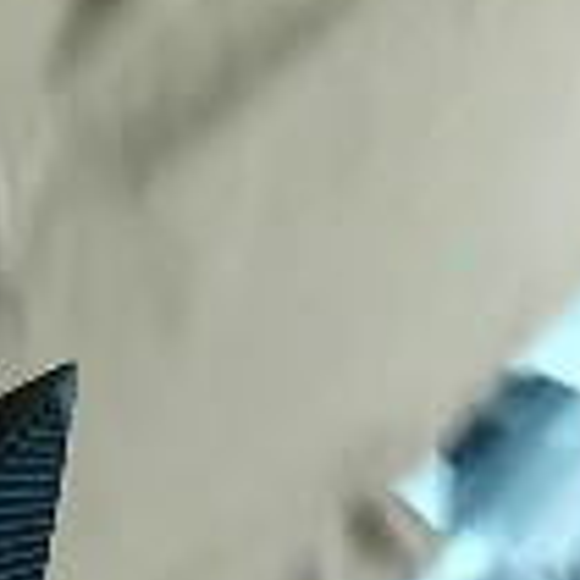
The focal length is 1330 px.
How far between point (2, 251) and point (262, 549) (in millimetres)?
194

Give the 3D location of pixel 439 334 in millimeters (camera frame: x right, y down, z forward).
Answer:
(56, 16, 495)

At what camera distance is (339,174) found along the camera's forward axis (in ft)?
1.262

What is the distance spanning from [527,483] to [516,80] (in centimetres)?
29.7

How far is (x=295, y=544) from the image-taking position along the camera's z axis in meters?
0.460

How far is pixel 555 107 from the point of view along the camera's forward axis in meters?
0.509

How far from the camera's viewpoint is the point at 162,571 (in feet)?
1.276

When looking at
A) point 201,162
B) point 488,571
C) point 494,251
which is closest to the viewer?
point 201,162

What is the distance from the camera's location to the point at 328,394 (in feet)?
1.424

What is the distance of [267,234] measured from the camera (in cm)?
36.3

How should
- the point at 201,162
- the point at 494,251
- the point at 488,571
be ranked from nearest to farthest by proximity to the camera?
the point at 201,162, the point at 494,251, the point at 488,571

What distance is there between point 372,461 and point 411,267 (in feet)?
0.260

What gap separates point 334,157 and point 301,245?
27mm

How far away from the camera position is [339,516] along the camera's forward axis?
48.2 centimetres

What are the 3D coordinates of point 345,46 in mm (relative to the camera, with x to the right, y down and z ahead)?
(15, -66, 359)

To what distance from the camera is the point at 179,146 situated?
31.3 cm

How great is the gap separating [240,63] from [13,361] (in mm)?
89

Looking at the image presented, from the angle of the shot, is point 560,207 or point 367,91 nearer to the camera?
point 367,91

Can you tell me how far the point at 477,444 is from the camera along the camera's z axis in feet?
2.187

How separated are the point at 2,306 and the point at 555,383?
487mm

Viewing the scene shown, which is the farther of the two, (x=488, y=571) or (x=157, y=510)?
(x=488, y=571)

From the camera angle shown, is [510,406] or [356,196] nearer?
[356,196]

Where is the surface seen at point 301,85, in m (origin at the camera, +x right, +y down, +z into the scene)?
(0.003, -0.054, 0.347)
